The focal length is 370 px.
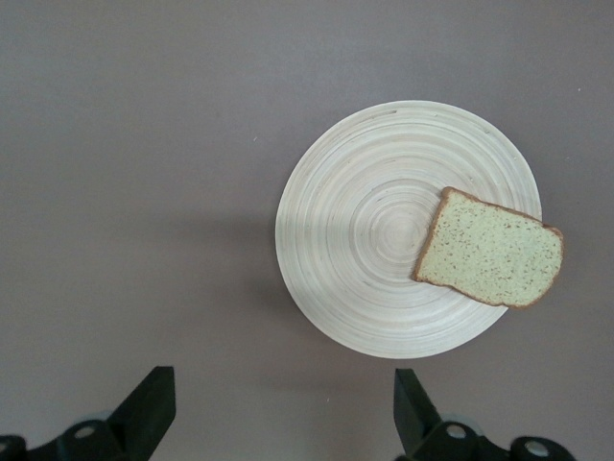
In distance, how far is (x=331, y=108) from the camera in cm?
42.5

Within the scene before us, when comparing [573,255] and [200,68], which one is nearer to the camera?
[200,68]

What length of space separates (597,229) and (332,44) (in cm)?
38.6

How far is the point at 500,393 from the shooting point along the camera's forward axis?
502 mm

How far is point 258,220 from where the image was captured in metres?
0.46

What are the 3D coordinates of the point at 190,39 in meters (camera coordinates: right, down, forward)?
(-0.132, -0.215, 0.408)

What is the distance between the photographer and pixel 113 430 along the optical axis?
109mm

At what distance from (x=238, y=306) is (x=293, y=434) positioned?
0.672 feet

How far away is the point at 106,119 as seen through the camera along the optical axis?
42.9cm

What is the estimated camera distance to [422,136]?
0.41 m

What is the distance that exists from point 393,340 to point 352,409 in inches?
5.17

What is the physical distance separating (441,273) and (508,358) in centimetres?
17.4

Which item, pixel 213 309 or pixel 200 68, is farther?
pixel 213 309

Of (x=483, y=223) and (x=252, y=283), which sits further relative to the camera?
(x=252, y=283)

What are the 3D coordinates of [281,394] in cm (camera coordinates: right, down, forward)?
(-3.9, 21.8, 50.7)

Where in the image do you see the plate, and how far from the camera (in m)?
(366, 230), 0.447 m

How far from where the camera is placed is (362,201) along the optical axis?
0.44 metres

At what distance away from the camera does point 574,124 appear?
42.2 centimetres
